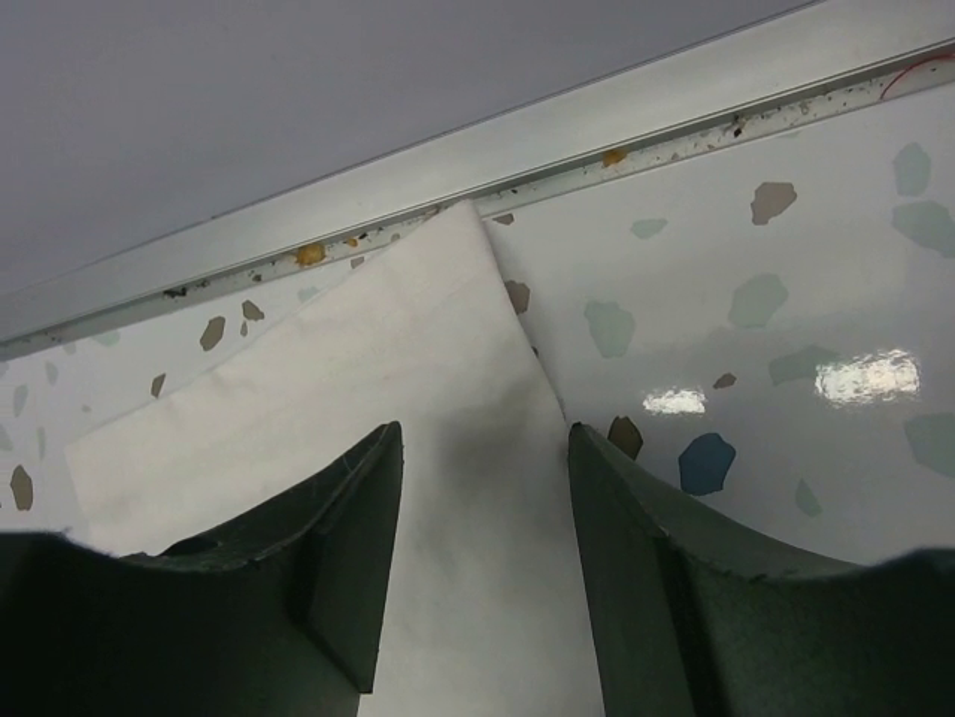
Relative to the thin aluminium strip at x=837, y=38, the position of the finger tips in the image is lower.
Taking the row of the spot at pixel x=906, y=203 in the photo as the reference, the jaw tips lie below it.
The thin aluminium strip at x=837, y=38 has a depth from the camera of 131mm.
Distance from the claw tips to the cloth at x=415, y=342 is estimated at 40mm.
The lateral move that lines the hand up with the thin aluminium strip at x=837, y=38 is 80mm right.
